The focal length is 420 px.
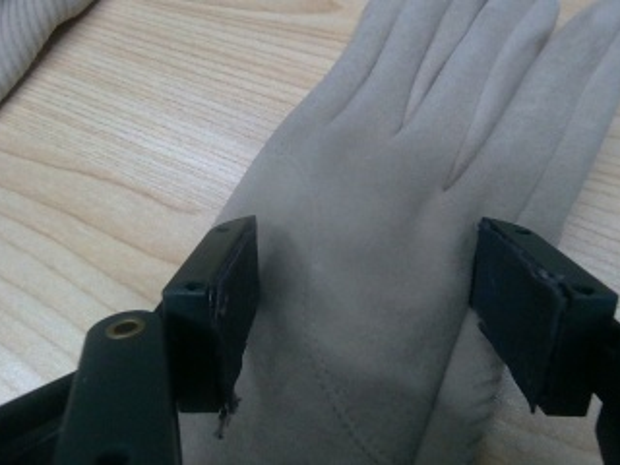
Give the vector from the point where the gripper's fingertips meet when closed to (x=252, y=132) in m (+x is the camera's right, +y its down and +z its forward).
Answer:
(-0.031, -0.038, 0.024)

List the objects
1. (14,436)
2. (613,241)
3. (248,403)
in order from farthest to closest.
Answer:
(613,241) > (248,403) > (14,436)

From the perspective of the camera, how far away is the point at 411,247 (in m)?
0.098

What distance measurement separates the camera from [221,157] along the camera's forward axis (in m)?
0.133

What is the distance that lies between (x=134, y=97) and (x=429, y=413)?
13.3 centimetres

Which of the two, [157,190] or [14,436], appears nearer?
[14,436]

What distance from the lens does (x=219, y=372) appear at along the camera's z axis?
7.0 cm

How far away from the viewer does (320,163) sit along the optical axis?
110mm

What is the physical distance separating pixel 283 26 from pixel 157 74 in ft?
0.160

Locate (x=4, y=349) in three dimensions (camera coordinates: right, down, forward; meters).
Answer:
(-0.081, 0.031, 0.114)

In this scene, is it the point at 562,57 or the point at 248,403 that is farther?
the point at 562,57

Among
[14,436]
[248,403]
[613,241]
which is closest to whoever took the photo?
[14,436]

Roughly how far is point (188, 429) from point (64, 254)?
68 millimetres

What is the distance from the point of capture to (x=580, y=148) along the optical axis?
0.112 meters

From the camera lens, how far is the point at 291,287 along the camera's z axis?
0.097 meters

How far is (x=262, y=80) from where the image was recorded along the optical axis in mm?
145

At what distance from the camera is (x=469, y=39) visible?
0.129 meters

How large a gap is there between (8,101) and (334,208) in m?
0.128

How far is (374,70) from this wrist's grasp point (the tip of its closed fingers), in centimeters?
5.9

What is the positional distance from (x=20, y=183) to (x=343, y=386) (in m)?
0.120

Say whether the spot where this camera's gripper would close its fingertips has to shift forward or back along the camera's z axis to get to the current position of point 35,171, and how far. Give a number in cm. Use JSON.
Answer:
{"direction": "forward", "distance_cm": 2.5}

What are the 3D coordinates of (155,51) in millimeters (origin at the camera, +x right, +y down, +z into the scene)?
(-56, -66, 155)

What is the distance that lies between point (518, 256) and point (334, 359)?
4.2 centimetres

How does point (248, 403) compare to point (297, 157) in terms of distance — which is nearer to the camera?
point (248, 403)

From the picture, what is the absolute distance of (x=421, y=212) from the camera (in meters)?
0.101

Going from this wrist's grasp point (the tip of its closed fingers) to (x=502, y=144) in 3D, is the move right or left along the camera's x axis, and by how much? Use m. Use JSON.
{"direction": "right", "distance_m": 0.037}

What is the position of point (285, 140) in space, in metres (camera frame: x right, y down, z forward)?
(-0.007, -0.025, 0.116)
